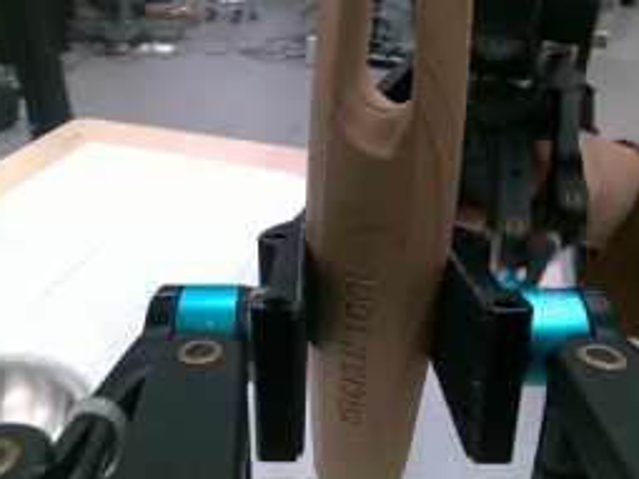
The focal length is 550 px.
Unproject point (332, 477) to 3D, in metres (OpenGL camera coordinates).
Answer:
(0.003, -0.053, -0.121)

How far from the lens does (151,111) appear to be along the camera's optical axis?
92.79 inches

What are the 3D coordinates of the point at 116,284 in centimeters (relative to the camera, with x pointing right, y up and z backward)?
(-15.1, -3.4, -40.5)

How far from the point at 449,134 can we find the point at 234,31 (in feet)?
12.741

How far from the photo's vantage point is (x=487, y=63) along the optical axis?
7.87 inches

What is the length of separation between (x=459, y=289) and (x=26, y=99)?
4.776 feet

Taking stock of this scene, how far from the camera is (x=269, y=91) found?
2.671 meters

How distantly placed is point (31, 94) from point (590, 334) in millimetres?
1453

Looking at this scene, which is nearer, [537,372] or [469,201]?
[537,372]

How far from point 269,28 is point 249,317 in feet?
12.982

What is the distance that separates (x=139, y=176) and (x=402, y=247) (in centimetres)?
50.8

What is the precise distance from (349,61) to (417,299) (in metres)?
0.040

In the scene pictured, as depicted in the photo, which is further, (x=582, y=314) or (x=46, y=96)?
(x=46, y=96)

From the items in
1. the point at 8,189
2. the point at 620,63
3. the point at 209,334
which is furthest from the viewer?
the point at 620,63

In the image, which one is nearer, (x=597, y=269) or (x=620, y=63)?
(x=597, y=269)

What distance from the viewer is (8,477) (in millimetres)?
53

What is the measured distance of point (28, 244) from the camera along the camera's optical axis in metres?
0.443

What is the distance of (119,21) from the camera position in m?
3.339

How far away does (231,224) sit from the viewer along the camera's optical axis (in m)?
0.485

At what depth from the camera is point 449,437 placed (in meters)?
0.309

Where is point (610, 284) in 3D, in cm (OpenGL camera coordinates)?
(15.1, -2.3, -28.2)

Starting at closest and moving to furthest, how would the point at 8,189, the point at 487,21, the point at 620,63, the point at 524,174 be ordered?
the point at 487,21 < the point at 524,174 < the point at 8,189 < the point at 620,63

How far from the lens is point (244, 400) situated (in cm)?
6.4
